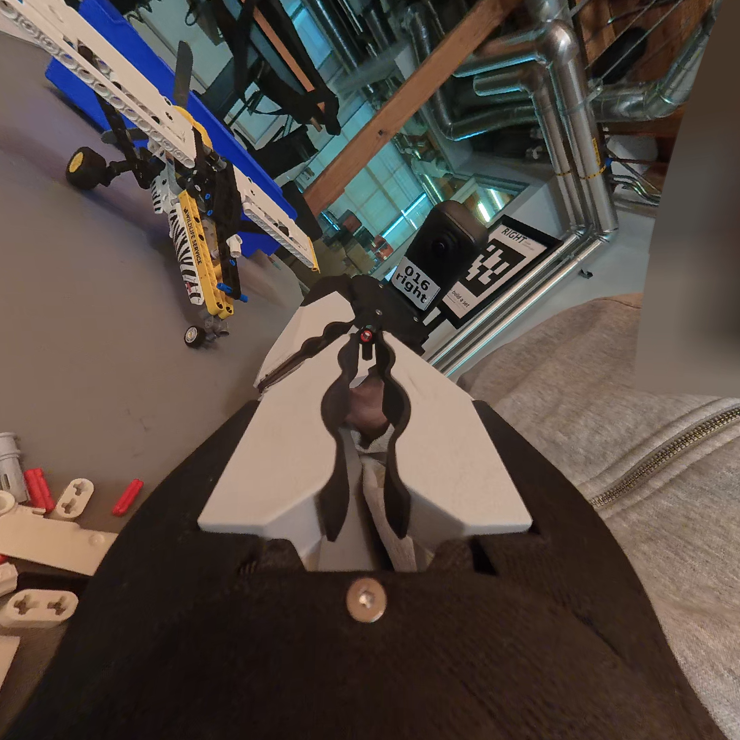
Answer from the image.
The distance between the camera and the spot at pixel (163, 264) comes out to 29.2 centimetres.
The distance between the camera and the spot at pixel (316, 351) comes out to 20.7 centimetres.
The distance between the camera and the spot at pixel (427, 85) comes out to 250.4 centimetres.
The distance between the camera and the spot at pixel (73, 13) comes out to 19.5 centimetres.
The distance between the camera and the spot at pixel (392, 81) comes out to 455.7 centimetres.
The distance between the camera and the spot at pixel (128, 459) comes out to 14.4 centimetres.
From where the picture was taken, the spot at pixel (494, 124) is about 319.2 centimetres away.
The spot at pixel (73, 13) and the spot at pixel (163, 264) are 15.0 centimetres apart.
